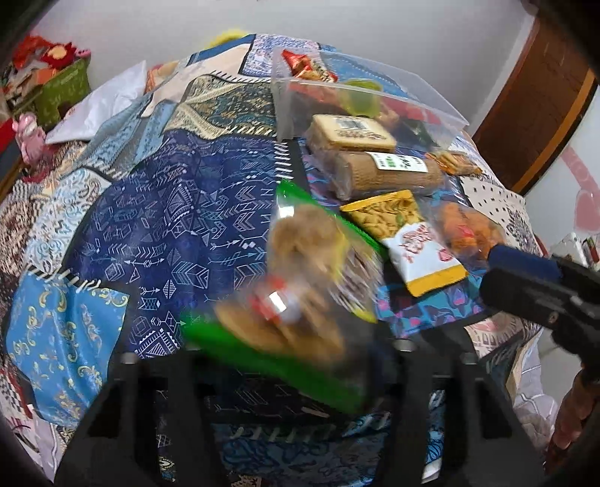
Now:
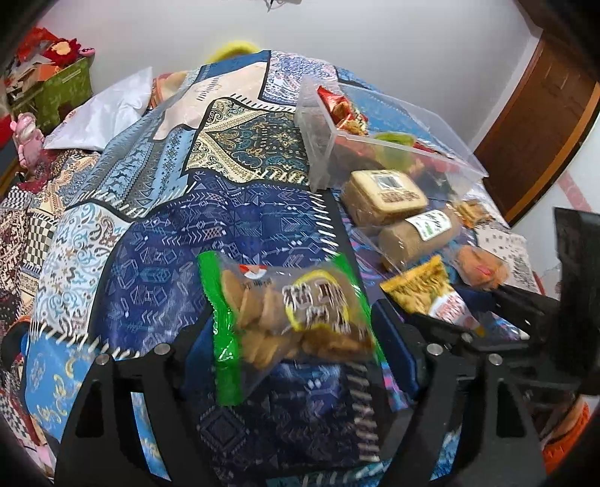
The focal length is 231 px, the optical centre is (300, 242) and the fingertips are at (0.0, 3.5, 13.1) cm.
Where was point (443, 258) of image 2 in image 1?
[414, 194]
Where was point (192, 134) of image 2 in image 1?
[173, 106]
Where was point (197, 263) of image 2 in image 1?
[161, 201]
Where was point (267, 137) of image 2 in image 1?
[241, 102]
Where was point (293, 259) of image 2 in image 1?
[244, 189]
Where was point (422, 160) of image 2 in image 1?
[392, 108]
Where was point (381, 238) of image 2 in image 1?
[336, 168]
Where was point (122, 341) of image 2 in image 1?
[90, 274]
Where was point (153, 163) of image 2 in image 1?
[140, 135]
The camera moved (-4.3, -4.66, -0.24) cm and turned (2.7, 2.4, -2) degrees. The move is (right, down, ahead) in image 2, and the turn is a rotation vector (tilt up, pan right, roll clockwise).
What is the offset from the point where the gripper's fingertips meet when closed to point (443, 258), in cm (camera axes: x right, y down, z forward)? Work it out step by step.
Same point in image 1: (414, 194)
Lens distortion: too large to triangulate
Depth by eye ≈ 20.5 cm
Right of the camera ≈ 14.8 cm
Down from the camera ≈ 1.7 cm
From the fingertips = (right, down, depth) - fingertips = (14.8, 1.7, 20.5) - (0.0, 3.5, 13.1) = (14.8, -1.8, 7.4) cm
Would the fingertips close on that exact spot? no
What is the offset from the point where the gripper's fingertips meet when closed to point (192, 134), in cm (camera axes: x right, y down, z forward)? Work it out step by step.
Same point in image 1: (173, 106)
Lens distortion: too large to triangulate
Depth by eye ≈ 25.4 cm
Right of the camera ≈ -14.1 cm
Down from the camera ≈ -14.1 cm
From the fingertips = (right, down, depth) - fingertips = (-14.1, -14.1, 25.4) - (0.0, 3.5, 13.1) = (-14.1, -17.6, 12.3) cm
Would the fingertips close on that exact spot? no
